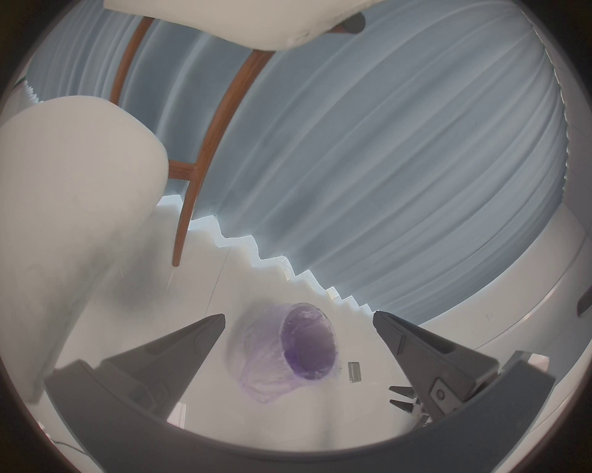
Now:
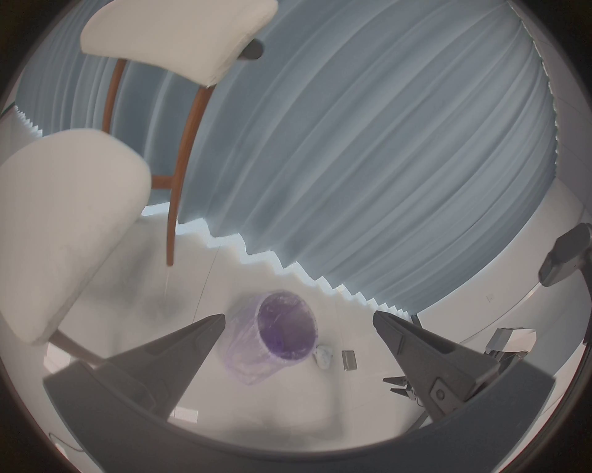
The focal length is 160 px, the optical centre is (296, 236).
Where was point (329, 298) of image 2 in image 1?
[337, 308]
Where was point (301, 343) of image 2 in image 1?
[320, 360]
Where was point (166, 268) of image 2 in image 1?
[172, 268]
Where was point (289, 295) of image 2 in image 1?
[311, 309]
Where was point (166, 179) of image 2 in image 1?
[185, 167]
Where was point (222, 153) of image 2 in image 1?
[246, 146]
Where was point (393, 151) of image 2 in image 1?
[425, 165]
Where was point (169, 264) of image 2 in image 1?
[175, 264]
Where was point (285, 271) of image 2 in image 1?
[296, 278]
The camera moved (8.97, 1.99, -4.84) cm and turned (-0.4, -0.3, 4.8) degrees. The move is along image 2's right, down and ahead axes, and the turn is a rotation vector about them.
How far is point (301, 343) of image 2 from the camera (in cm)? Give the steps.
In image 1: (320, 360)
Lens distortion: too large to triangulate
Estimated depth ~ 44.7 cm
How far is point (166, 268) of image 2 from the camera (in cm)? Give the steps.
In image 1: (172, 268)
Lens distortion: too large to triangulate
Estimated depth ~ 51.4 cm
